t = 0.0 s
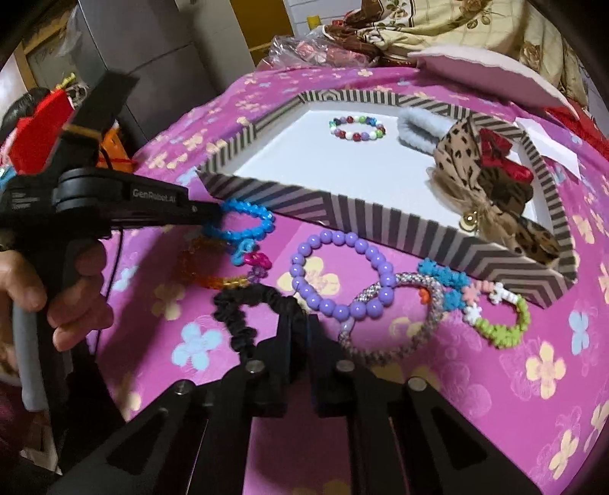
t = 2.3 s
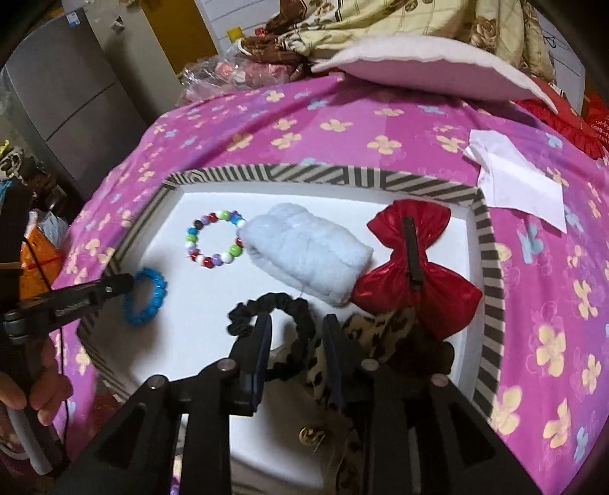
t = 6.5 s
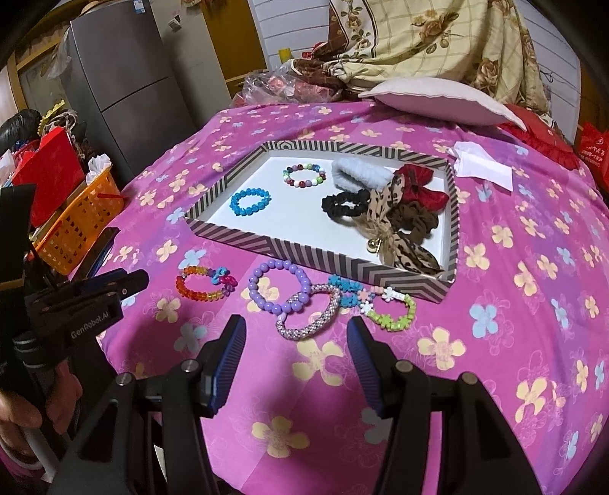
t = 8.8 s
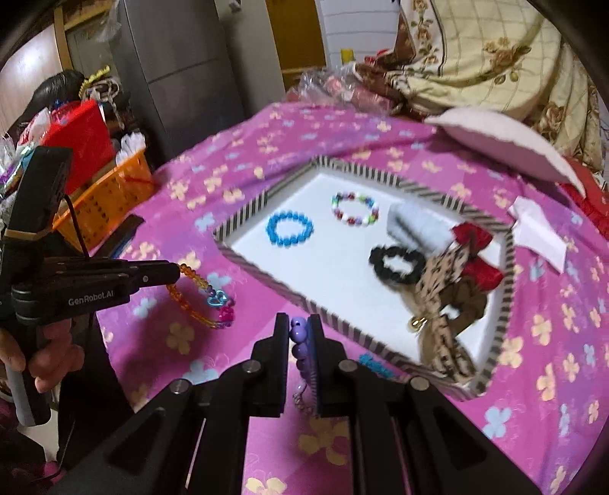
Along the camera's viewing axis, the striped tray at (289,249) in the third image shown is 23.2 cm out.
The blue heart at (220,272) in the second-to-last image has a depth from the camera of 26.4 cm.
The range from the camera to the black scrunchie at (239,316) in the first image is 14.6 cm.
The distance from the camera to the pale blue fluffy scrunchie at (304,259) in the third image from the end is 13.4 cm.
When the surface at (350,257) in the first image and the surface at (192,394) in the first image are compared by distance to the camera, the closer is the surface at (192,394) in the first image.
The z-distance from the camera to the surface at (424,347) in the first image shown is 10.9 cm.
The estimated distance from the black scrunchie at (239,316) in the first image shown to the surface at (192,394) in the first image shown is 8.4 cm.
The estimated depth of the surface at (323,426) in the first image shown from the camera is 10.0 cm.
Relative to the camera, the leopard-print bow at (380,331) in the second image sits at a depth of 11.4 cm.
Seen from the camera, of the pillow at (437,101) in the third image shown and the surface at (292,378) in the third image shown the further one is the pillow at (437,101) in the third image shown.
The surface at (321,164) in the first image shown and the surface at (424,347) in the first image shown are 19.0 cm apart.
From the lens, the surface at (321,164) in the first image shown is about 22.2 cm away.
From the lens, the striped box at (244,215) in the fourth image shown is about 30.5 cm away.
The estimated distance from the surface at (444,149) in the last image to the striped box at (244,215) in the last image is 47.8 cm.
